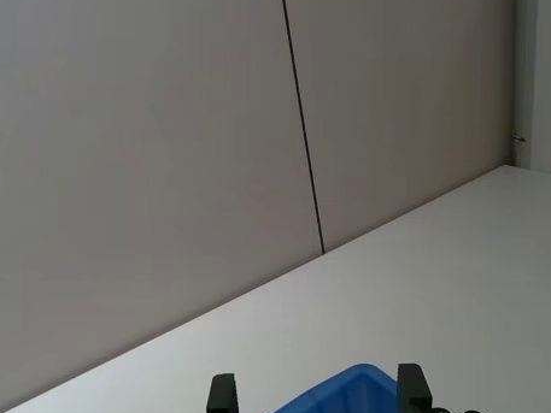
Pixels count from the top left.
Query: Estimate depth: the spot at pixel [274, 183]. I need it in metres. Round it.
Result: Approx. 0.59 m
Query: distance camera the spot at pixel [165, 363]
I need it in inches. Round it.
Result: Approx. 19 in
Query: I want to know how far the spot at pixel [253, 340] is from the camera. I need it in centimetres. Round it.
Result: Approx. 50 cm
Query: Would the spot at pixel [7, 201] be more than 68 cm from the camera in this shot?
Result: No
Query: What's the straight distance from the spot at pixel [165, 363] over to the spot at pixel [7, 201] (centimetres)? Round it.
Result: Approx. 22 cm
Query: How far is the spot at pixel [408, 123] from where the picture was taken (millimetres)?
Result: Approx. 695 mm
